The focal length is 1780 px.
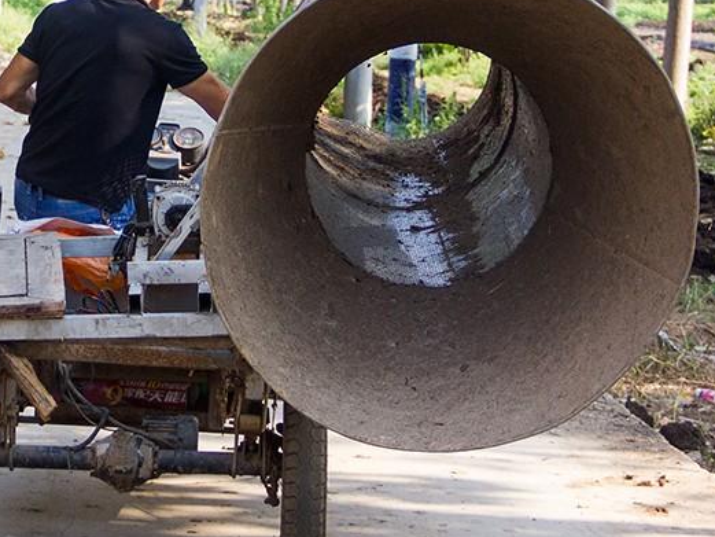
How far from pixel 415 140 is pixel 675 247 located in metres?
4.15

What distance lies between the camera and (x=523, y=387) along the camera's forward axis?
4.90 metres

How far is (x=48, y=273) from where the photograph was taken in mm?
5187

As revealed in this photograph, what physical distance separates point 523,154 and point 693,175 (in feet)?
6.53

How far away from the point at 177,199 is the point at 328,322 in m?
0.74

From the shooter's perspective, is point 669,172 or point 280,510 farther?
point 280,510

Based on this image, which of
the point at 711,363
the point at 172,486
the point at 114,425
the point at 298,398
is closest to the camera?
the point at 298,398

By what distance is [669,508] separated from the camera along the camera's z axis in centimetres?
670

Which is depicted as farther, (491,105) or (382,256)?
(491,105)

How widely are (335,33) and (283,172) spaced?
2.61 ft

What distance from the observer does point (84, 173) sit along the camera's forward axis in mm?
5932

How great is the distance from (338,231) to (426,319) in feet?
3.01

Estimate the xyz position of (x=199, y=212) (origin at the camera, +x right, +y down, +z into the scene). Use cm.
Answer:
(-41, -15, 463)

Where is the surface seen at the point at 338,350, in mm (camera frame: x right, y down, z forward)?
(-56, 236, 5146)

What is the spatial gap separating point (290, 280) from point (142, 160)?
34.1 inches

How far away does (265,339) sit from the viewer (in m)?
4.75

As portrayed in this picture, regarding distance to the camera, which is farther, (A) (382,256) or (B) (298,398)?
(A) (382,256)

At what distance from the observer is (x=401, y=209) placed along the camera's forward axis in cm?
724

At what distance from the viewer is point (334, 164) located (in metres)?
7.31

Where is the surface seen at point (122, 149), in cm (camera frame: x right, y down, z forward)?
(-79, -40, 594)

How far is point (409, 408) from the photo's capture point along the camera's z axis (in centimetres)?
482

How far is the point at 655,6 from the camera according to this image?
70.2 metres

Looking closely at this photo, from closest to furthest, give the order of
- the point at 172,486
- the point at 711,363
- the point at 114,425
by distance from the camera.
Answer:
1. the point at 114,425
2. the point at 172,486
3. the point at 711,363
